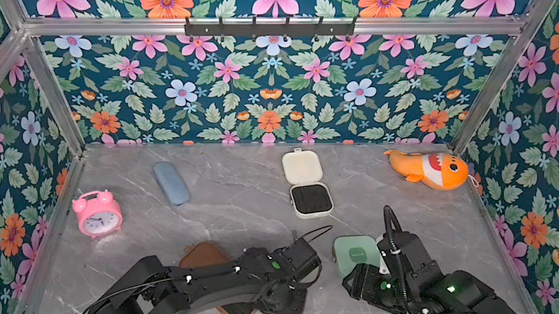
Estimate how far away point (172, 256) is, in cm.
98.2
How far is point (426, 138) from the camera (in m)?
1.259
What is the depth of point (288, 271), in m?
0.703
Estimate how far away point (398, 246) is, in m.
0.622
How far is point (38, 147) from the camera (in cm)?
106.8
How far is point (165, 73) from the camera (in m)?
1.070
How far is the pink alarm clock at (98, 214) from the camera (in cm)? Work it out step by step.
Edge pixels: (77, 220), (119, 207)
Real size ~ 10.2 cm
Size in pixels = sqrt((119 - 77)**2 + (220 - 207)**2) = 44 px
Focal length ~ 400 px
Depth = focal length * real size / size in pixels = 400 * 10.2 / 44 = 92.7 cm
